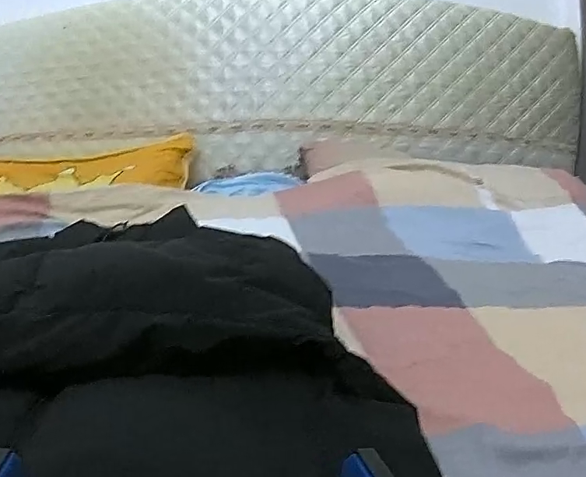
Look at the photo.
Given the checked bedspread seen at x=538, y=358 and the large black padded jacket seen at x=110, y=405, return the one closer to the camera. Return JSON. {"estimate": "large black padded jacket"}
depth of the quilted cream headboard seen at x=266, y=78
Report lengths in cm. Round it. Return JSON. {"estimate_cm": 114}
Judge whether the yellow pillow seen at x=79, y=175 lies more than 50 cm away from the camera. Return JSON. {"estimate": true}
For pixel x=312, y=96 and pixel x=523, y=196, whose distance to the camera is larger? Return JSON. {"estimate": "pixel x=312, y=96"}
From where this photo was taken, how far away is pixel x=293, y=101? Report lengths in cm. Round it. Return JSON. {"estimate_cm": 116}
